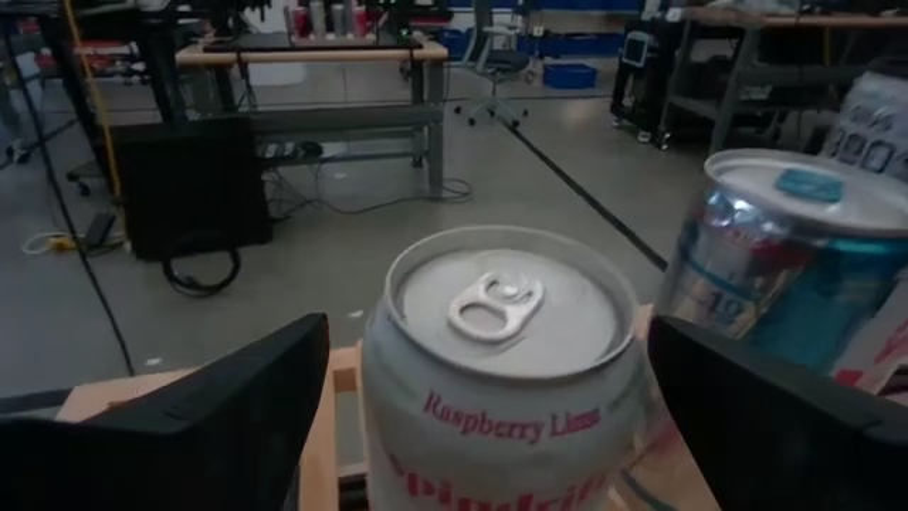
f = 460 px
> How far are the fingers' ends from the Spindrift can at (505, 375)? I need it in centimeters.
3.0 cm
